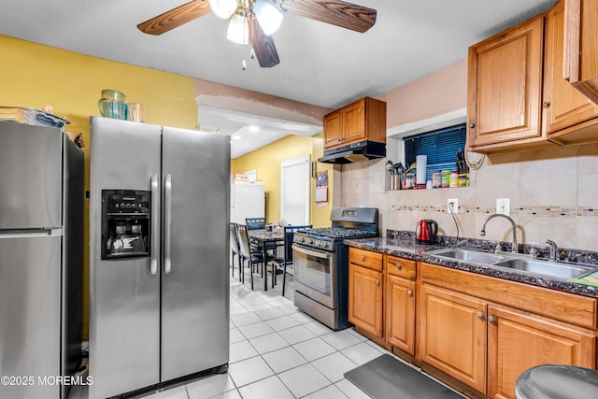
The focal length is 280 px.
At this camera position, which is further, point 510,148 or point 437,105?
point 437,105

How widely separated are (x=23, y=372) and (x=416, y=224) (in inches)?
118

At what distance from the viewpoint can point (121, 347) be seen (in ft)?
5.72

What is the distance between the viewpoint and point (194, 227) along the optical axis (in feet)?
6.43

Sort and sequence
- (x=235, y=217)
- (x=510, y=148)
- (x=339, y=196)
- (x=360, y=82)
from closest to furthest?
(x=510, y=148)
(x=360, y=82)
(x=339, y=196)
(x=235, y=217)

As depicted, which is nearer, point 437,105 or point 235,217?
point 437,105

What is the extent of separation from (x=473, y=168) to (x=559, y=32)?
1011mm

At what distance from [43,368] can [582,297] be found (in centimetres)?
278

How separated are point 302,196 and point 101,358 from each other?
3484mm

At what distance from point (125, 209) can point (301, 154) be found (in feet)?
10.9

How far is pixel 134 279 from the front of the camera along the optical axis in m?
1.78

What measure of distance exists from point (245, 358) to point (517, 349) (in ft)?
6.04

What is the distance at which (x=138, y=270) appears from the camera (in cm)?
179

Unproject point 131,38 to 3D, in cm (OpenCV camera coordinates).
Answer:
(-126, -120, 207)

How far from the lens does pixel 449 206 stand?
7.98ft

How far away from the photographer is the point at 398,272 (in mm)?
2166

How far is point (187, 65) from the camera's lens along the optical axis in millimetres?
2479

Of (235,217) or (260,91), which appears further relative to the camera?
(235,217)

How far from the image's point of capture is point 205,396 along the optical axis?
1.80m

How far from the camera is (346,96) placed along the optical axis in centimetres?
320

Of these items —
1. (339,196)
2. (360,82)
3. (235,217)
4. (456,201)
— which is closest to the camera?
(456,201)

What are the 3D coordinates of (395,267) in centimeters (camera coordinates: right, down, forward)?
(77, 54, 219)

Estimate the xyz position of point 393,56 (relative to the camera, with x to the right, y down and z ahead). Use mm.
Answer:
(790, -1191, 2305)
